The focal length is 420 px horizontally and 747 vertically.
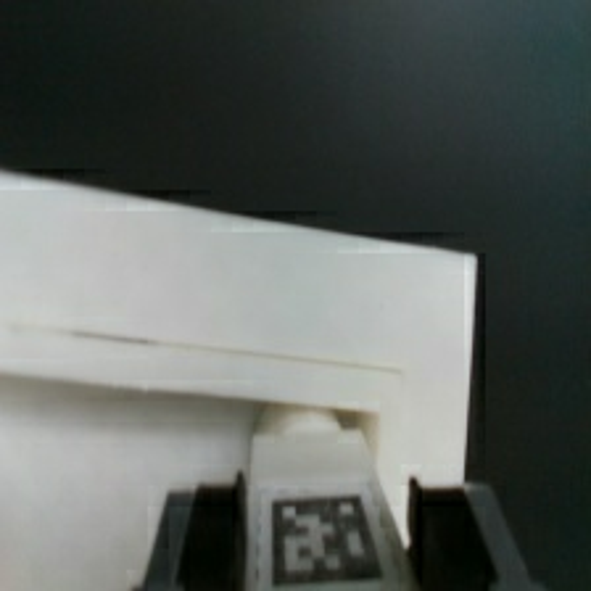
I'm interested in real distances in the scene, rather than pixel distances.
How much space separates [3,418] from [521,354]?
17.4 centimetres

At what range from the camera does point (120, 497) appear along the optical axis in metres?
0.136

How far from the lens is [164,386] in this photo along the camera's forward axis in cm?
10.9

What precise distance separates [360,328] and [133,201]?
6.2 centimetres

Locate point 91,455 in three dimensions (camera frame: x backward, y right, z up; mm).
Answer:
(-135, -67, -30)

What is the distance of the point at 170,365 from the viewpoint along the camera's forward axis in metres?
0.109

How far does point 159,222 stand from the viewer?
10.7 centimetres

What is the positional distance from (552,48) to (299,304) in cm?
10.7

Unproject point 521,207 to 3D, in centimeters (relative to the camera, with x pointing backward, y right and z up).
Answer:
(-14.8, 7.8, 1.7)

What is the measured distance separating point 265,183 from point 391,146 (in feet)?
0.143

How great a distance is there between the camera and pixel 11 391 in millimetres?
131

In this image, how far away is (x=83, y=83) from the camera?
0.130 m

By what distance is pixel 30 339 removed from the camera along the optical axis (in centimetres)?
10.5

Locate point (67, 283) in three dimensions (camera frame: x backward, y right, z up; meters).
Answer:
(-0.105, -0.059, 0.001)

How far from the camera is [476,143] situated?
145mm

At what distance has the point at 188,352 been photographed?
0.110m

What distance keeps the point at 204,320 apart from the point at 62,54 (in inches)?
2.72

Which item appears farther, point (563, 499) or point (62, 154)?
point (563, 499)

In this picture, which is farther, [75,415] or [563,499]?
[563,499]

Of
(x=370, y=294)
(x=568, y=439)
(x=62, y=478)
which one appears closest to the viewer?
(x=370, y=294)

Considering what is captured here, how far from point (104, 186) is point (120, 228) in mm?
32

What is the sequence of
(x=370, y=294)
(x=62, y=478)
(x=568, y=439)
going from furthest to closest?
(x=568, y=439) → (x=62, y=478) → (x=370, y=294)

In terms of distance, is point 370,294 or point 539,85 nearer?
point 370,294
